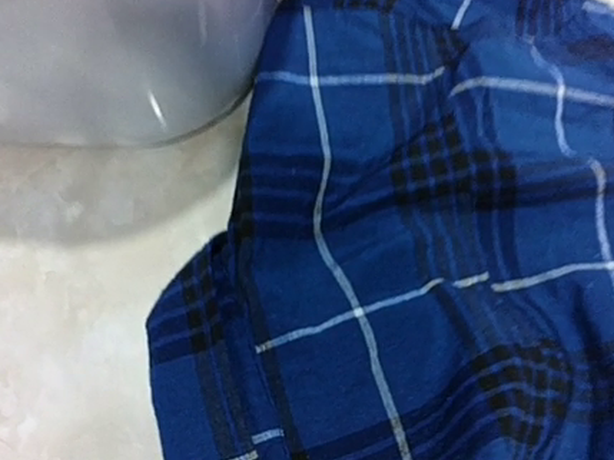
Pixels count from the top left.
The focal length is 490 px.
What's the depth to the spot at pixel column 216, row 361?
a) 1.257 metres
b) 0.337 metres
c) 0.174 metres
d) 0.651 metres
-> c
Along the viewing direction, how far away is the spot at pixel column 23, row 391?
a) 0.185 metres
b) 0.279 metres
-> a
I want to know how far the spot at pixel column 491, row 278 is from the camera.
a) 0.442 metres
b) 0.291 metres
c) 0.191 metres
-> c
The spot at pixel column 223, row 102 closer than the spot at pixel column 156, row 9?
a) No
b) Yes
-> a
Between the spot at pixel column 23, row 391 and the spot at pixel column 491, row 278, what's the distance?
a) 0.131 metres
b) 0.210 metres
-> b
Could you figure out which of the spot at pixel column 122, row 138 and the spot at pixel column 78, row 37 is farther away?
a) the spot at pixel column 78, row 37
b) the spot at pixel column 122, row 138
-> b
